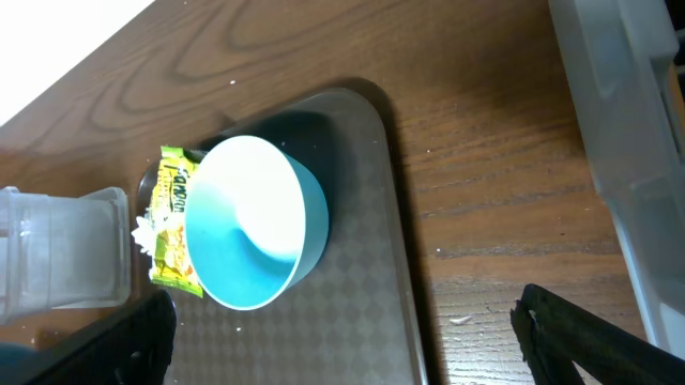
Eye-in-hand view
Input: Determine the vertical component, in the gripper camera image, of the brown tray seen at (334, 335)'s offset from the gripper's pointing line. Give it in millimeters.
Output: It's 126 mm down.
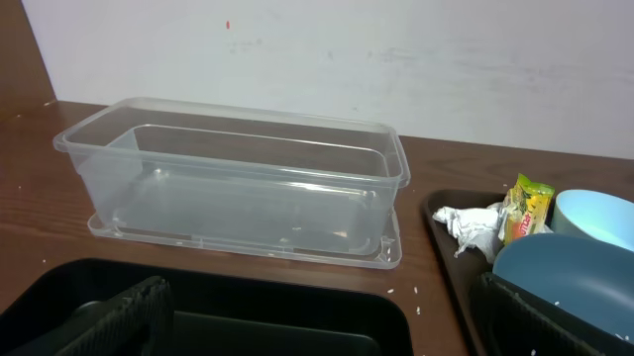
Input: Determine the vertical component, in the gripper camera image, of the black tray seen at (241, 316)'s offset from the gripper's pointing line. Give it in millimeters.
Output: It's 144 mm down.
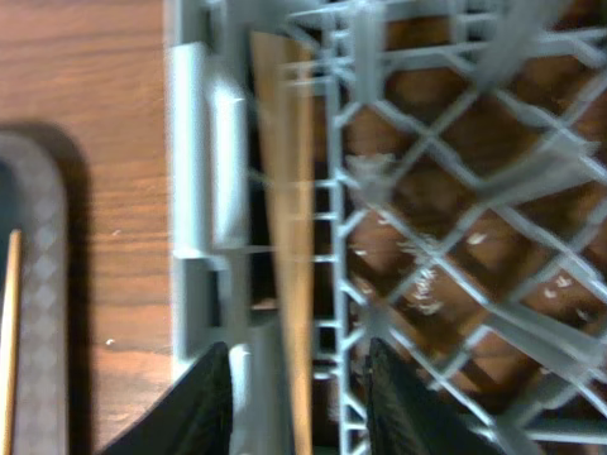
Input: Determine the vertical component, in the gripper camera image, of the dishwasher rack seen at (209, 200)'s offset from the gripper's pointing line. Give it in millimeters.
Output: It's 25 mm up.
